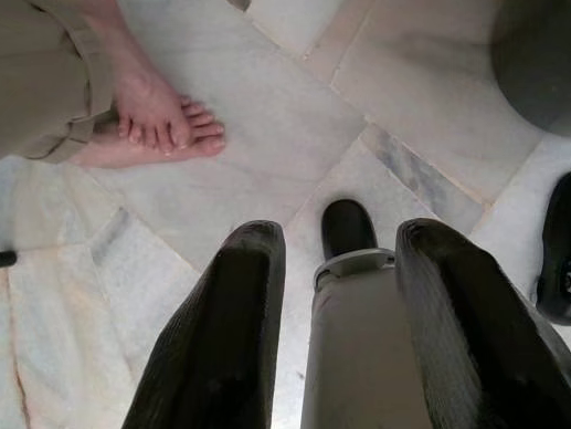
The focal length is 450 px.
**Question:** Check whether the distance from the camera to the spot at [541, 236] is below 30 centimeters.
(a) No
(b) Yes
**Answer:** a

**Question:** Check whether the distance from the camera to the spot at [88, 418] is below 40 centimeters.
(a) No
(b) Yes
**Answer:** a

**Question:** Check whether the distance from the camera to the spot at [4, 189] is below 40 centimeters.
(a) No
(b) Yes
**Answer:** a

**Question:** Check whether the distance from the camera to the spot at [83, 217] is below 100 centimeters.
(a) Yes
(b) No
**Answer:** a

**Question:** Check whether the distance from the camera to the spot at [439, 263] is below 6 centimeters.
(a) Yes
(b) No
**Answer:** b

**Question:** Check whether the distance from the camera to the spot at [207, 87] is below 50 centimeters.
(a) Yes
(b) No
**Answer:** b

